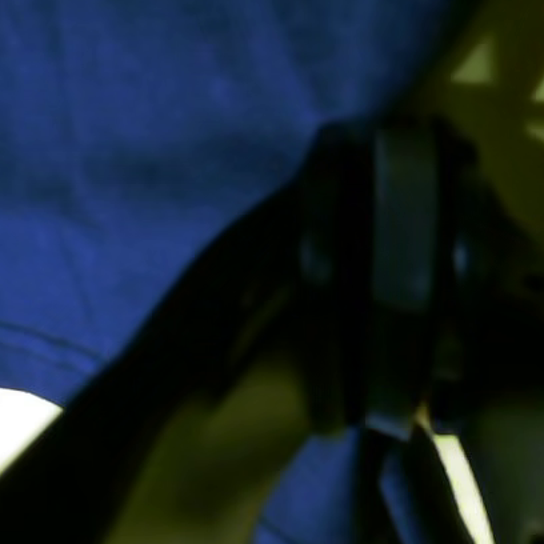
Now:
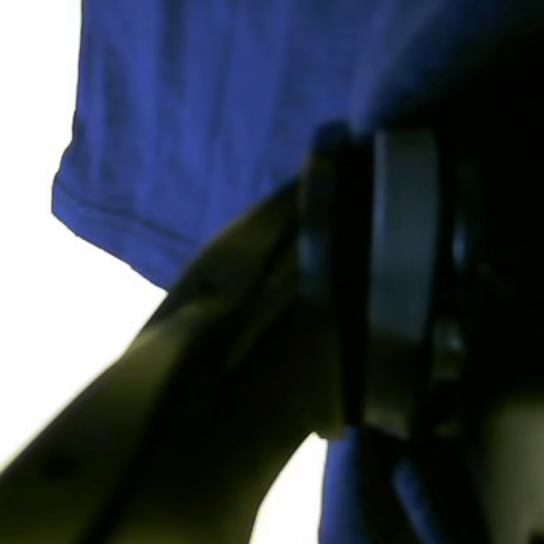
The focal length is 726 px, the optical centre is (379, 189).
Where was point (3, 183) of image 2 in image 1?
out of view
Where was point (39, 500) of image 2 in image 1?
on the gripper
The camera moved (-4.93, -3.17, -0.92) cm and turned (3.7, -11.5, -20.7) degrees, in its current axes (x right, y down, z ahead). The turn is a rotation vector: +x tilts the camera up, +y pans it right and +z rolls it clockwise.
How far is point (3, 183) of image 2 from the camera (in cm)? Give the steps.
Same point in image 1: out of view, so can't triangulate
Depth by eye ≈ 37.6 cm
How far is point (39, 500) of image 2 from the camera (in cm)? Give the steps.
Same point in image 1: it moves with the camera, so can't triangulate
Depth by eye ≈ 5.7 cm
